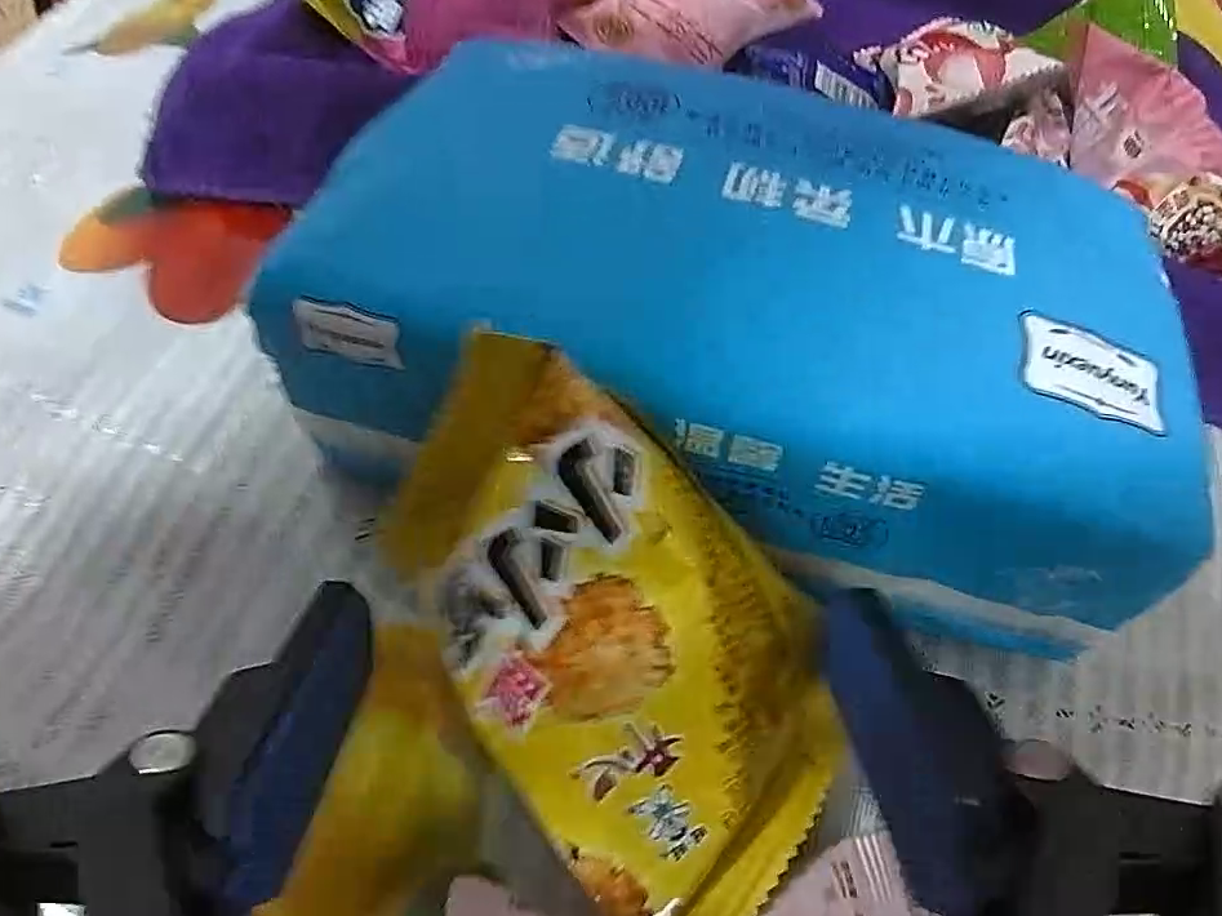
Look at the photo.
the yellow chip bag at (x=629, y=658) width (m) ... 0.045
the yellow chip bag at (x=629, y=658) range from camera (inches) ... 3.6
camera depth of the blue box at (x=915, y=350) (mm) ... 104
